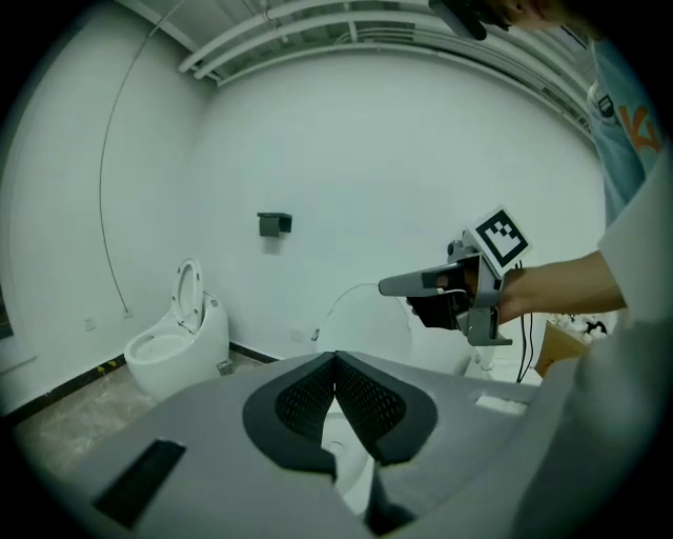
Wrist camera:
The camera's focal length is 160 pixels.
Is it the point at [383, 232] or the point at [289, 321] that's farther from the camera? Tell me briefly.
Answer:
The point at [289, 321] is further.
Find the depth of the point at [385, 313]. Tell me briefly.
Answer:
The point at [385, 313] sits about 57.5 cm away.
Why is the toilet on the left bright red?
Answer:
It isn't red; it's white.
Which is further off, the point at [250, 254] or the point @ [272, 222]? Tell me briefly.
Answer:
It would be the point at [250, 254].
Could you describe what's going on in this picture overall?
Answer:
This is a wide, fisheye view of a white-walled bathroom-like room with a toilet on the left and pipes running along the ceiling. A person on the right, partly out of view, has a gripper-like device with a black-and-white square marker at their hand. Dark gripper jaws fill the bottom centre of the view.
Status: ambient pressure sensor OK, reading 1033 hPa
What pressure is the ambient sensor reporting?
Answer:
1033 hPa
Does the point at [233, 294] sit beyond the 200 cm mark from the camera?
Answer:
no
